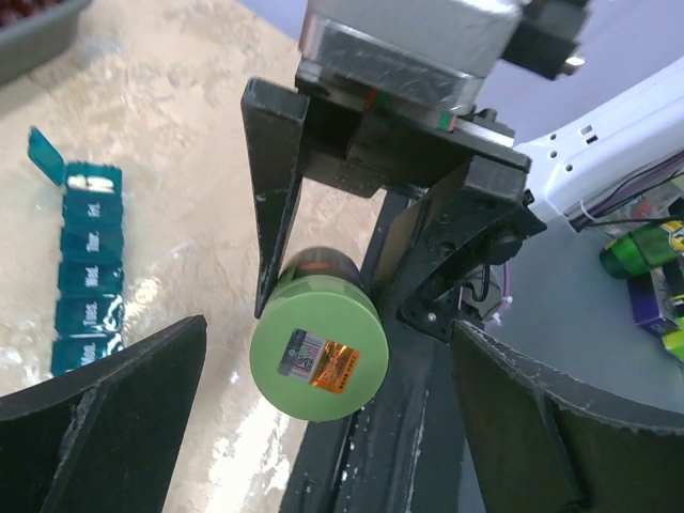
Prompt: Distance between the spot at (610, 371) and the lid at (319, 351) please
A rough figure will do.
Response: 22 inches

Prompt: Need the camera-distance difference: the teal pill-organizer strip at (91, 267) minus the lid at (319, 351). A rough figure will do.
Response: 6 inches

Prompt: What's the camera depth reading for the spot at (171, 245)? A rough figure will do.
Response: 14 inches

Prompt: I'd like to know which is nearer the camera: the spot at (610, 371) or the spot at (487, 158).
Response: The spot at (487, 158)

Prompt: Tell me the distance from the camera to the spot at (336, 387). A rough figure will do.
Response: 6 inches

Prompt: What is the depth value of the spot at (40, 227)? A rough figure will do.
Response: 12 inches

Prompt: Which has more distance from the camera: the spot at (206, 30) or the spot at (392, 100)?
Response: The spot at (206, 30)

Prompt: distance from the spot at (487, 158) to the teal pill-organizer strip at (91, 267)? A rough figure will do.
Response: 11 inches

